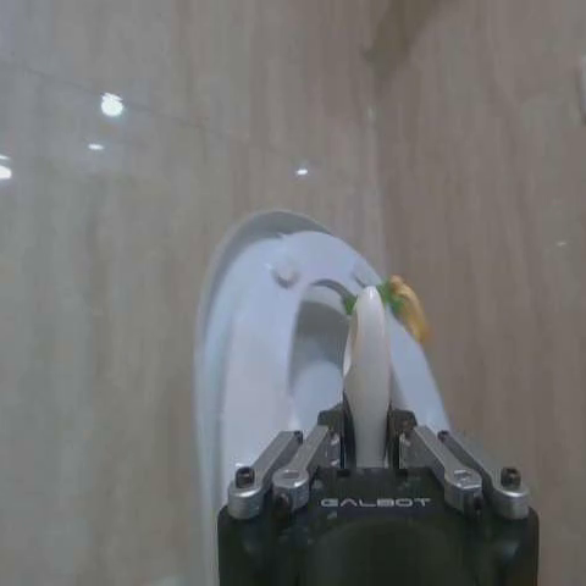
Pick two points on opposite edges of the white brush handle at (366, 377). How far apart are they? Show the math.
Actual size ≈ 2.1 cm
Endpoints: (344, 377), (388, 377)
Size in pixels = 388 - 344 = 44 px
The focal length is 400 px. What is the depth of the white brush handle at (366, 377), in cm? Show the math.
Distance = focal length · actual size / size in pixels = 400 · 2.1 / 44 = 19.1 cm
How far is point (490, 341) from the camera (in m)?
0.917
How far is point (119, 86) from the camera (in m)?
0.737
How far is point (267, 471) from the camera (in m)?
0.141
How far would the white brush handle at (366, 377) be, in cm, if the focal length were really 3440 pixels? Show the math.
Distance = focal length · actual size / size in pixels = 3440 · 2.1 / 44 = 164.2 cm
